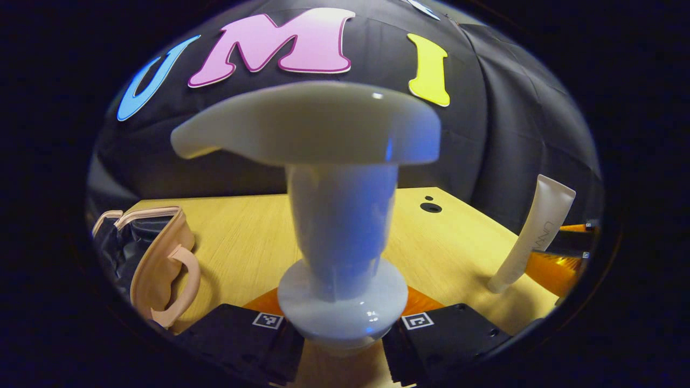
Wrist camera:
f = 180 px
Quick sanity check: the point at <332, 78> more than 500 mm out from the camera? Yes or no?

no

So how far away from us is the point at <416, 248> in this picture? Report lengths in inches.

Roughly 10.4 in.

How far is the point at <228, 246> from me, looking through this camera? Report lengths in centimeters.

I'd say 23.4 cm.

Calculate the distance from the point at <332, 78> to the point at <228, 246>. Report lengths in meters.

Around 0.417 m, point to point.

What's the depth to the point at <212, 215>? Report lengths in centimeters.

Roughly 31.1 cm.

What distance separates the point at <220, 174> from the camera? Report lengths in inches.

Close to 13.7 in.

